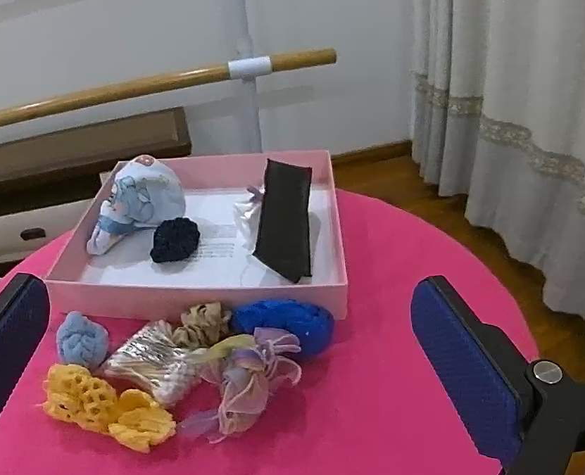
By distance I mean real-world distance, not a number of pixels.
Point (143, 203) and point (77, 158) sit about 0.963 metres from each other.
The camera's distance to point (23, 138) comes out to 1.394 metres.
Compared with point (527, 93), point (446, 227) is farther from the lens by 0.440 metres.
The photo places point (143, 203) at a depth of 0.462 metres.
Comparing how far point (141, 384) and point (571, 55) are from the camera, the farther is point (571, 55).
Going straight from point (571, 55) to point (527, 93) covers 0.249 metres.
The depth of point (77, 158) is 1.249 metres.
